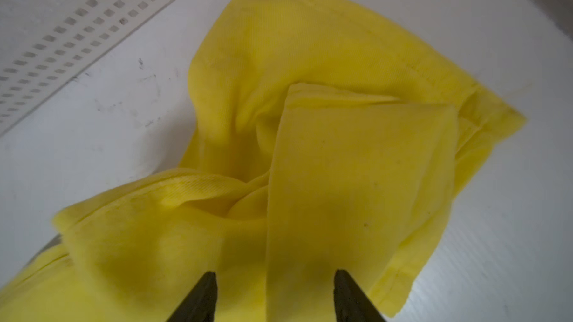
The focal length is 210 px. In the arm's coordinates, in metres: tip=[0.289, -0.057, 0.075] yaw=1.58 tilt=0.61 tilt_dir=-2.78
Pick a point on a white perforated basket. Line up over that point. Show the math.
White perforated basket: at (42, 24)
Where the gripper would land: (278, 274)
Gap right in the image ≈ -0.168 m
Gap up in the image ≈ 0.145 m
Image right, in the arm's axes = (cos(yaw), sin(yaw)) = (cos(1.58), sin(1.58)) = (-0.009, 1.000)
Image up, in the arm's axes = (-sin(yaw), cos(yaw)) = (-1.000, -0.009)
Move = gap right * image right + gap up * image up = -0.168 * (-0.009, 1.000) + 0.145 * (-1.000, -0.009) = (-0.143, -0.169) m
Goal = tip + move = (0.289, -0.057) + (-0.143, -0.169) = (0.146, -0.226) m
Length of the move = sqrt((-0.143)^2 + (-0.169)^2) = 0.221 m
Lined up already (within 0.02 m)? 0.221 >= 0.02, so no
